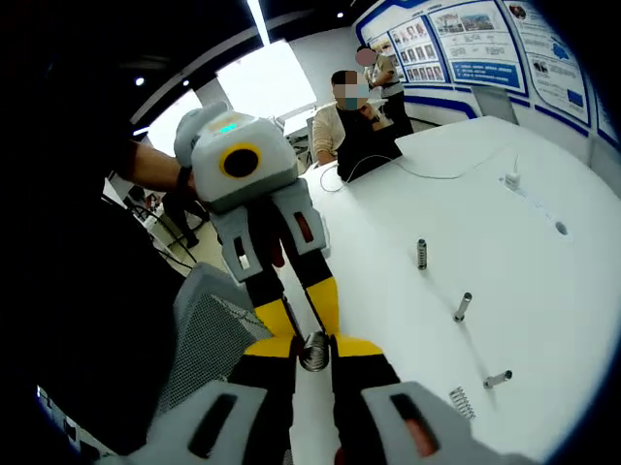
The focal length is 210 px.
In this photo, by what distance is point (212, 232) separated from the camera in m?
2.872

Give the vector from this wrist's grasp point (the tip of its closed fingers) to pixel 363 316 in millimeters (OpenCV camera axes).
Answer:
(68, 51, 154)

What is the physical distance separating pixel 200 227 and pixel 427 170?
12.058 feet

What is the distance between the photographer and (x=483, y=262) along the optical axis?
0.798ft

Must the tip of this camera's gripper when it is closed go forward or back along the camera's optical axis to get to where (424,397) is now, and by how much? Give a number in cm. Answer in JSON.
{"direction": "back", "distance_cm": 8.1}

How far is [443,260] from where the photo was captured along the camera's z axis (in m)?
0.284

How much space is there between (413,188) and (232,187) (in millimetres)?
447

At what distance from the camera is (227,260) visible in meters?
0.140

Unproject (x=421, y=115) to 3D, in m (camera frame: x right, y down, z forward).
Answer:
(1.813, -2.103, 2.638)

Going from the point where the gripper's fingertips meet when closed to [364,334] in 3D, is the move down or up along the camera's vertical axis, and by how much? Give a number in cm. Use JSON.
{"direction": "down", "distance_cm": 7.1}

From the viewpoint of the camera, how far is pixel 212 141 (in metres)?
0.101

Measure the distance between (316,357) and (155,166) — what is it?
31.0 cm

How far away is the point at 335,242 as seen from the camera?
421 millimetres

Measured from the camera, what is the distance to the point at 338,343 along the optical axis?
3.63 inches

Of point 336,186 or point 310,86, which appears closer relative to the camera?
point 336,186

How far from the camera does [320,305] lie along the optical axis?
126 mm

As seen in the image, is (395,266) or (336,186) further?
(336,186)

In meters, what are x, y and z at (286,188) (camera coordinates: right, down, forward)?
(-0.022, -0.041, 0.158)

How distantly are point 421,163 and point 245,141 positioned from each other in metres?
0.571

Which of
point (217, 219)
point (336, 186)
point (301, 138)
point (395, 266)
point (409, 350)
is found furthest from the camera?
point (301, 138)

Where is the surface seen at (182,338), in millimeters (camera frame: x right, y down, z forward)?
(-183, 138, 217)

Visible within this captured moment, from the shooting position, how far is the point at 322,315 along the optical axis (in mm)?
124

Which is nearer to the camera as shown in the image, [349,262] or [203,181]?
[203,181]

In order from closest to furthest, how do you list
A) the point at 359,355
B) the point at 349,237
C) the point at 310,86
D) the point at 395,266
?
the point at 359,355 → the point at 395,266 → the point at 349,237 → the point at 310,86

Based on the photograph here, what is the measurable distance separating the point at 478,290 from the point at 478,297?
1.3 centimetres

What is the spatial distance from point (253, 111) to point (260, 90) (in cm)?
49.7

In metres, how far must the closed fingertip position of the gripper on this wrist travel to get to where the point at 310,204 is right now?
0.093
